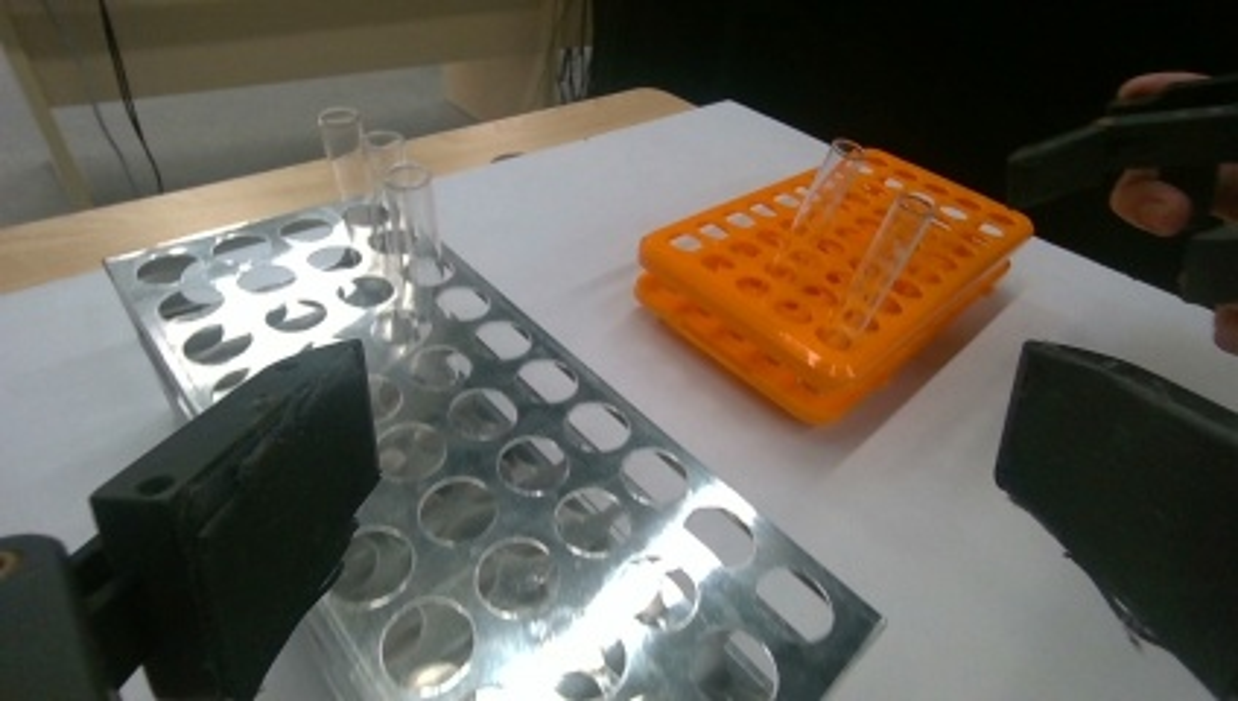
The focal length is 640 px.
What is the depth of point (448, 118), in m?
2.14
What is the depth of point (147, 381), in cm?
27.0
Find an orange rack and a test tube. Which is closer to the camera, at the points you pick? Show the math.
Orange rack: at (740, 284), depth ≈ 30.4 cm
Test tube: at (909, 217), depth ≈ 23.4 cm
Comparison: 23.4 < 30.4
Closer to the camera: test tube
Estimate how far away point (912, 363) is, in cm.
35.0
